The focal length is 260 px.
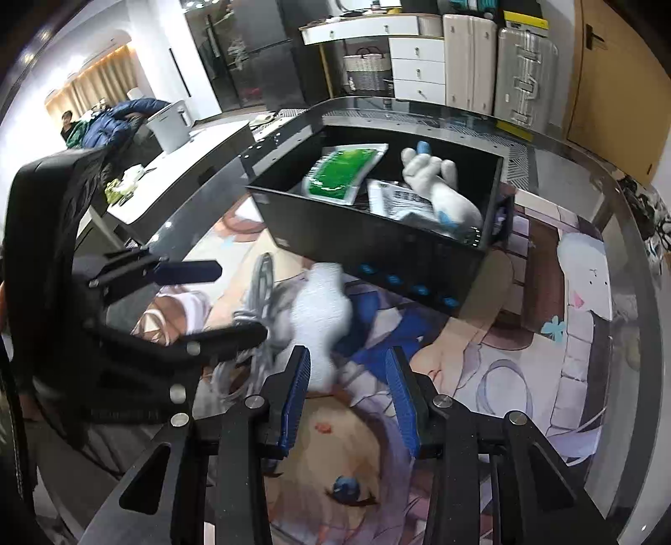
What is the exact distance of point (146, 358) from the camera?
8.6 cm

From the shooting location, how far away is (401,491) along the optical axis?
0.116 meters

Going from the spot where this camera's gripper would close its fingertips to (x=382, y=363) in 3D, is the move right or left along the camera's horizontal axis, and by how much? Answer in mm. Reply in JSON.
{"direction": "right", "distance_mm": 22}

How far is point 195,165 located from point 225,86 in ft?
6.870

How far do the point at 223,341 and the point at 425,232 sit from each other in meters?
0.119

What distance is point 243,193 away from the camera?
0.315 meters

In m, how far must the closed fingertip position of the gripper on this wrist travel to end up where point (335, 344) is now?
0.044

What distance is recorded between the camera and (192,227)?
29.0 centimetres

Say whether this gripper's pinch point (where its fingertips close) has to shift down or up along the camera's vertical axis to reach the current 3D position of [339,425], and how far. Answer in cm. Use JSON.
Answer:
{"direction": "down", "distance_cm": 4.8}

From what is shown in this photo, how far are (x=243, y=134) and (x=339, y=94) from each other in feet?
4.517

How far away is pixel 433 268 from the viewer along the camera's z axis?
0.143 m

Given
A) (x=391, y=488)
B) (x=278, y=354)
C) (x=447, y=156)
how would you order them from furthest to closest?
1. (x=447, y=156)
2. (x=278, y=354)
3. (x=391, y=488)

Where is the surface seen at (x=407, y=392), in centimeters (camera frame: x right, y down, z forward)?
(2.1, 3.6, 8.3)

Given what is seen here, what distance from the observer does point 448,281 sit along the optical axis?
14.5 cm

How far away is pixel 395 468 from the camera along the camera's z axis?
0.411 ft

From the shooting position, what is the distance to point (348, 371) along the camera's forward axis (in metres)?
0.164

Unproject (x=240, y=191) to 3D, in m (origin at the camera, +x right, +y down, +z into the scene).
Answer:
(-0.150, -0.138, 0.322)

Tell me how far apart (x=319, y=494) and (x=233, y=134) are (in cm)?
99.0

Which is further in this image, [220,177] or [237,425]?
[220,177]

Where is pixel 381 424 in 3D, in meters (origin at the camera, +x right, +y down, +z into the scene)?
(0.021, 0.082, 0.142)

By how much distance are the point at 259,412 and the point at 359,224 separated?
0.113m

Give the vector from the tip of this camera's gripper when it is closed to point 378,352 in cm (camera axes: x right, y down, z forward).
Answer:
(2.0, 0.5, 3.9)

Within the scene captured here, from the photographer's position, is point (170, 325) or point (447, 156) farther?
point (170, 325)

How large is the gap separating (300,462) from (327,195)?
19.1 cm

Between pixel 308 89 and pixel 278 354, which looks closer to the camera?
pixel 278 354

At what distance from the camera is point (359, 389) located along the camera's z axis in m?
0.156

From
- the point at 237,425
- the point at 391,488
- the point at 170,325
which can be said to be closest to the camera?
the point at 237,425
